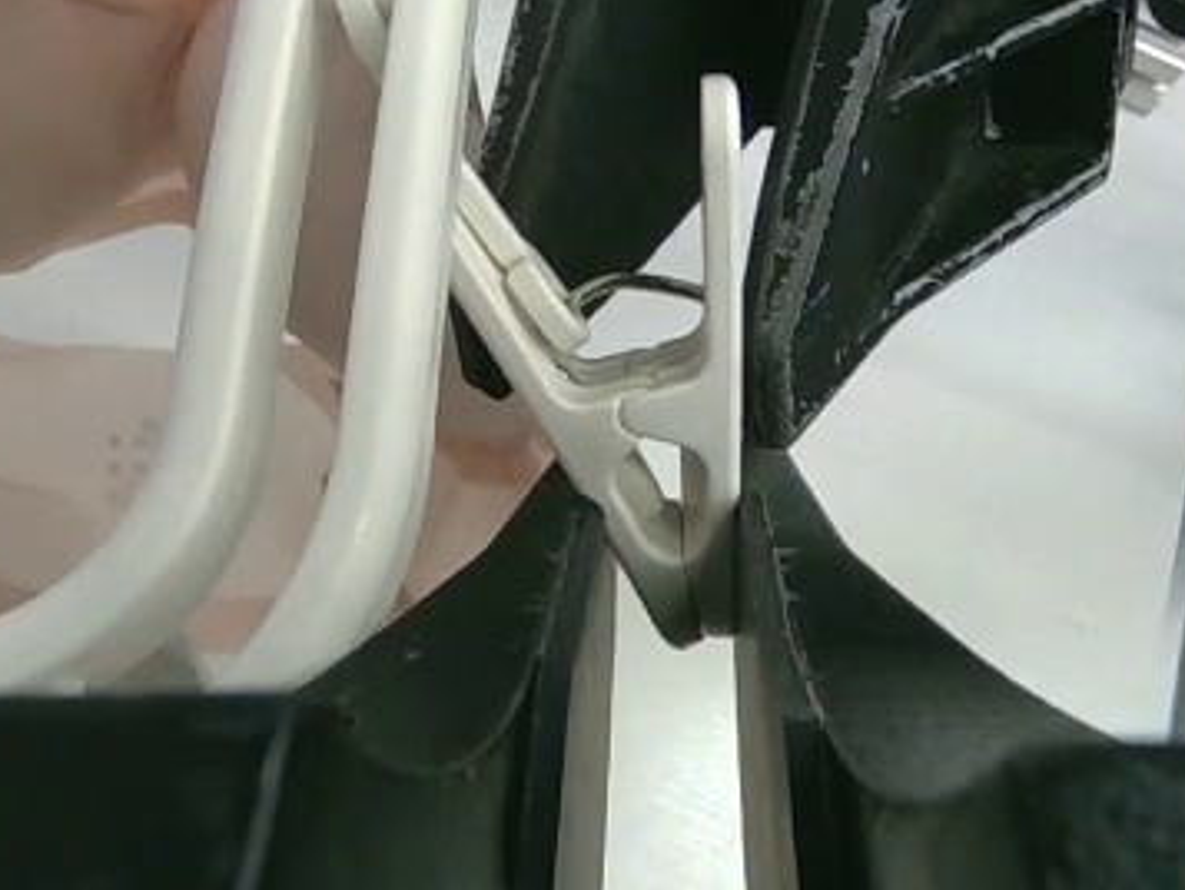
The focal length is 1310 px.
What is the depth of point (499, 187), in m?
0.147
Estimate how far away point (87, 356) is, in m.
0.516
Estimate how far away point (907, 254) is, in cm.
16.3
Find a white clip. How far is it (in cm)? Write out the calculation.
Pixel: (672, 393)
Edges: (496, 360), (741, 360)
Size in pixels = 741 − 496 = 245 px
Real size ≈ 2.5 cm
Depth = focal length × real size ÷ size in pixels = 1310 × 2.5 ÷ 245 = 13.4 cm
